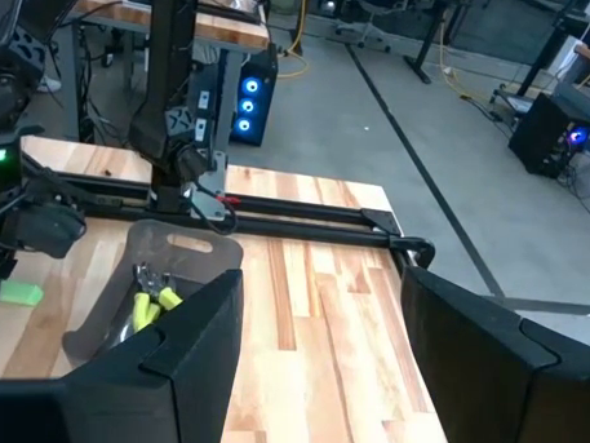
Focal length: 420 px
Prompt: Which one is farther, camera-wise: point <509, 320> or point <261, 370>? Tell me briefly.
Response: Point <261, 370>, I'd say.

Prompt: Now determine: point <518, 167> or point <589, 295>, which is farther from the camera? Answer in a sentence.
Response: Point <518, 167> is farther.

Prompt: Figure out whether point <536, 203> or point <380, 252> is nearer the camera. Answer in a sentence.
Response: That would be point <380, 252>.

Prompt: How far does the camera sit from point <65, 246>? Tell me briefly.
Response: 42.2cm or so.

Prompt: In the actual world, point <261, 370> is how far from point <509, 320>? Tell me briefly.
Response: Somewhere around 44.3cm.

